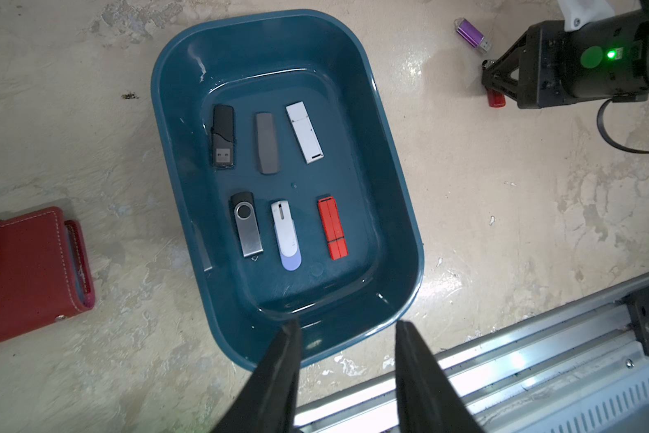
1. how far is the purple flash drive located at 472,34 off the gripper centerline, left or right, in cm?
14.6 cm right
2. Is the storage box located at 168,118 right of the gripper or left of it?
left
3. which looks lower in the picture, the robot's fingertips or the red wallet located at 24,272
the robot's fingertips
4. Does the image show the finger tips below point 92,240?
yes
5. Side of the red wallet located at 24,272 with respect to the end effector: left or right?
left
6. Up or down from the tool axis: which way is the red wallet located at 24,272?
down
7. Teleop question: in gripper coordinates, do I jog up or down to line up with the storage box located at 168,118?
up
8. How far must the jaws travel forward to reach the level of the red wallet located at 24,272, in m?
0.086 m
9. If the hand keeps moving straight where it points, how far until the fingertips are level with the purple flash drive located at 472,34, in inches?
12.1 in
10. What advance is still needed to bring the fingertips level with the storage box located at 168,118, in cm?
13.4 cm
